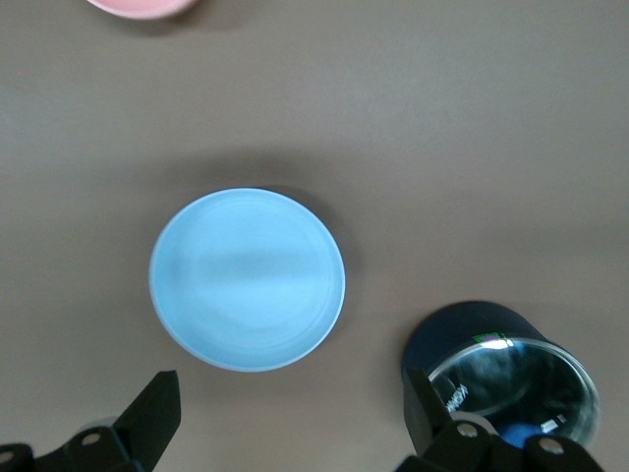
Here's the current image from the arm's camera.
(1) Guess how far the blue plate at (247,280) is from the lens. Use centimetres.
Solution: ~40.6 cm
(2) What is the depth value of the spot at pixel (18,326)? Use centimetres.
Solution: ~44.0 cm
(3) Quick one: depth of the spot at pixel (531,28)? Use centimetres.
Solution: ~34.5 cm
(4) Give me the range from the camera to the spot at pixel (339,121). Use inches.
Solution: ~14.6 in
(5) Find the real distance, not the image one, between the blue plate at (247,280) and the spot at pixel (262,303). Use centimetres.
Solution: ~3.0 cm
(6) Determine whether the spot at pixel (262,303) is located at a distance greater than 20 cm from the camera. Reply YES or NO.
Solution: YES
